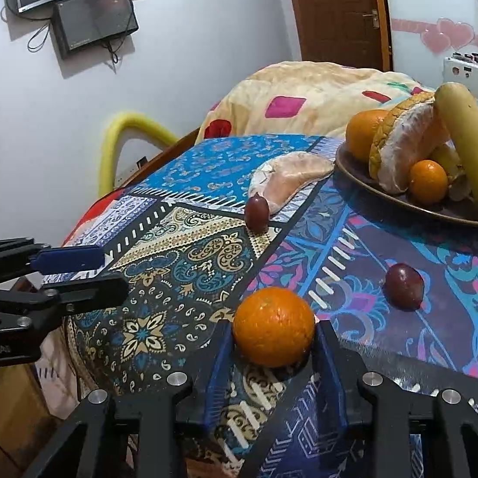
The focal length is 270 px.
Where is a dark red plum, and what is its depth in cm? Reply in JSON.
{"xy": [404, 286], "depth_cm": 12.8}
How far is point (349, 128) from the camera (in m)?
0.217
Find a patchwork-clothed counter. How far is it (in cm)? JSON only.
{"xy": [175, 254], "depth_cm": 19.5}
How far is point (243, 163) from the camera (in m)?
0.298
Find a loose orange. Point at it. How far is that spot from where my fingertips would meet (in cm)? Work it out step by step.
Where the fingertips would meet: at (273, 337), depth ≈ 12.9 cm
Loose orange: at (274, 325), depth ≈ 10.4 cm
Ahead = object depth − fingertip depth = 10.4 − 12.9 = -2.5 cm
Right of the fingertips ≈ 0.0 cm
Down from the fingertips ≈ -1.2 cm
Total distance = √(ahead² + right² + down²) = √((-2.5)² + 0.0² + (-1.2)²) = 2.8 cm
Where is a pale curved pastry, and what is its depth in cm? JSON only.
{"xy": [288, 178], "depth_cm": 22.8}
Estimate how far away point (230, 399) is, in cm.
10.9
